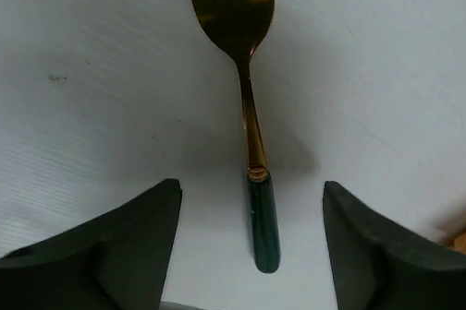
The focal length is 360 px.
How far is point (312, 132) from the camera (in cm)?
14.4
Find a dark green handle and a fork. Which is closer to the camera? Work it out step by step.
Dark green handle: at (264, 226), depth ~ 17.5 cm
Fork: at (234, 10), depth ~ 10.5 cm
Compare the depths: 10.5 < 17.5
Closer: fork
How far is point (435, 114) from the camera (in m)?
0.143
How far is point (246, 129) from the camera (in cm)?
13.5
